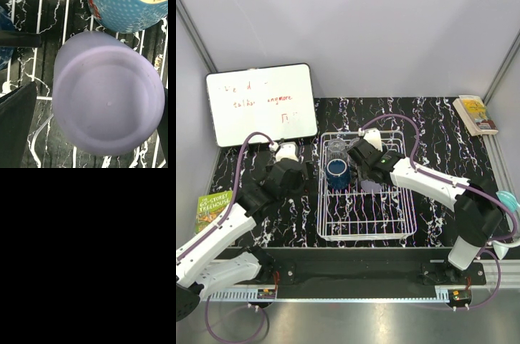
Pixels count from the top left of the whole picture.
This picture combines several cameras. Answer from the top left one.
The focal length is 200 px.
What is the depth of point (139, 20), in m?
0.154
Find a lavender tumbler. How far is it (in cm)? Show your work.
Position in the image: (107, 97)
Edges: (52, 91), (164, 97)
Size in pixels = sqrt((164 - 52)^2 + (97 - 91)^2) = 112 px
True size ≈ 6.1 cm
Distance from the camera = focal length * true size / size in pixels = 200 * 6.1 / 112 = 10.9 cm
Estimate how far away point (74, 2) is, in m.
0.244
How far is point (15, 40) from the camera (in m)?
0.164
